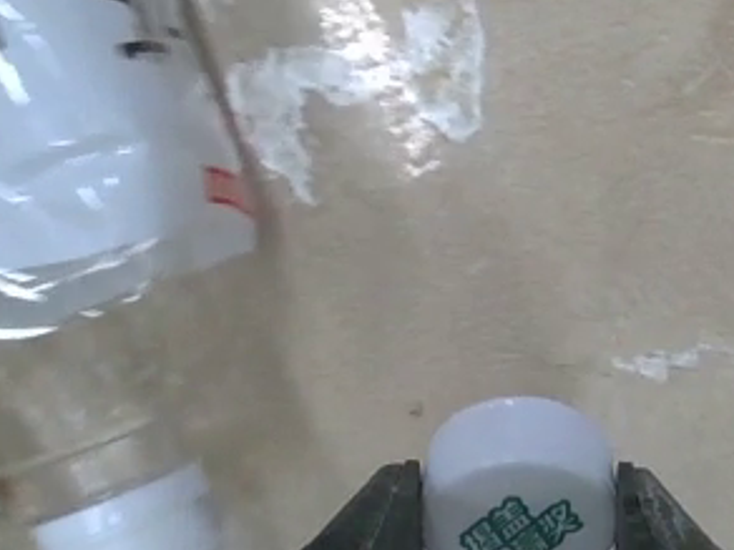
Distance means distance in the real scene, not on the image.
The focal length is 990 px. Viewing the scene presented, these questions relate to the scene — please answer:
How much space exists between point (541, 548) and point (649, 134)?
114mm

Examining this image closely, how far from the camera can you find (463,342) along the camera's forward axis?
21.8 centimetres

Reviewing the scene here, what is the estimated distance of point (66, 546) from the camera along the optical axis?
0.172m

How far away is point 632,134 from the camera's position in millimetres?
216

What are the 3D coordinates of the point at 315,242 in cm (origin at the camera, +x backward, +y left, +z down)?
(-22.2, 1.1, -0.7)

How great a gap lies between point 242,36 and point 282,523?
0.350 ft

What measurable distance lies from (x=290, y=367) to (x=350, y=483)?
2.9 centimetres

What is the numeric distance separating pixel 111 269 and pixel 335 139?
0.078 m

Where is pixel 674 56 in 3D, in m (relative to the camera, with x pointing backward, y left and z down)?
(-0.216, -0.068, -0.049)

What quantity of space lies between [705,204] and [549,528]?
0.354ft

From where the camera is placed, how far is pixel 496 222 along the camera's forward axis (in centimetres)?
21.8

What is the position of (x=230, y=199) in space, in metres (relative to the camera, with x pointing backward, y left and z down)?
(-0.189, 0.024, -0.013)

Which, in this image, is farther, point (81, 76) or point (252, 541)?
point (252, 541)

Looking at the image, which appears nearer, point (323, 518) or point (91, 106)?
point (91, 106)

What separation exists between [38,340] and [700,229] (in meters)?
0.147

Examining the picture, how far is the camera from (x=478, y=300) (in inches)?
8.58

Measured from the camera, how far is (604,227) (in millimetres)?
216

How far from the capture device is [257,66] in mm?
226

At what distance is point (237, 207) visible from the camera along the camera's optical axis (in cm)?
19.3

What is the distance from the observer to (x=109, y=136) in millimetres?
157
